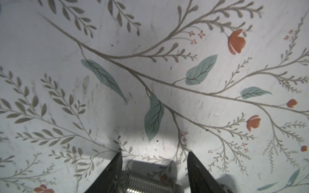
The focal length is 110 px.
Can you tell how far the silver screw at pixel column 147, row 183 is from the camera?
4.0 in.

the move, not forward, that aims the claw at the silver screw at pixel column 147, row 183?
0.3 in left; 1.1 in down.

